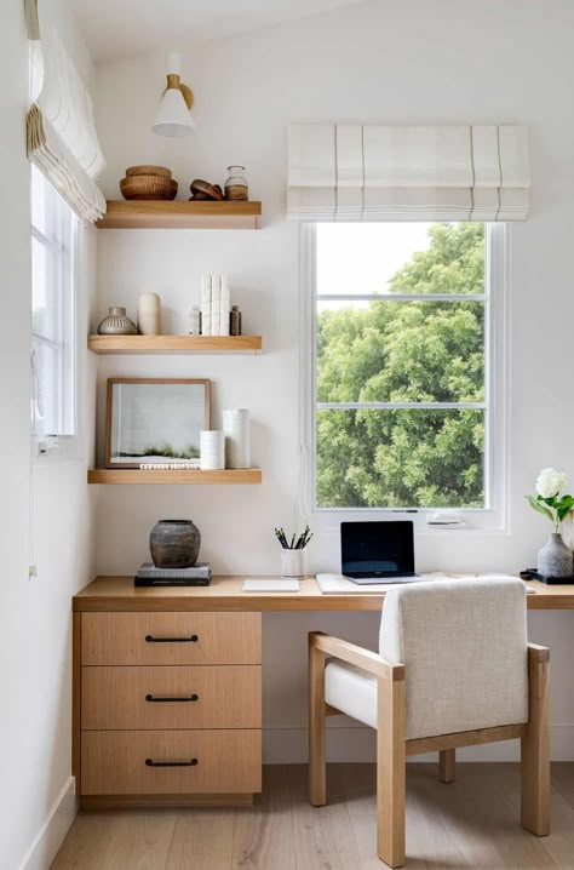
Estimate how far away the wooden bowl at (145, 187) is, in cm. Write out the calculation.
Opposite edges: (119, 187), (178, 187)
True span ~ 22.2 cm
Span in the image = 178 - 119 = 59 px
Focal length ~ 850 px
Depth = focal length * true span / span in the image = 850 * 22.2 / 59 = 319.8 cm
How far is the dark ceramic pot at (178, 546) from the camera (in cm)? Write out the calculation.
Opposite edges: (148, 543), (200, 543)
True span ~ 19.4 cm
Span in the image = 200 - 148 = 52 px
Depth = focal length * true span / span in the image = 850 * 19.4 / 52 = 317.1 cm
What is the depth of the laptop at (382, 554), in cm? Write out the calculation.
Opposite edges: (340, 551), (414, 551)
True span ~ 28.8 cm
Span in the image = 414 - 340 = 74 px
Depth = focal length * true span / span in the image = 850 * 28.8 / 74 = 330.8 cm
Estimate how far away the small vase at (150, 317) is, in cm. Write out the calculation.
Opposite edges: (149, 293), (149, 335)
True span ~ 16.5 cm
Span in the image = 335 - 293 = 42 px
Depth = focal length * true span / span in the image = 850 * 16.5 / 42 = 333.9 cm
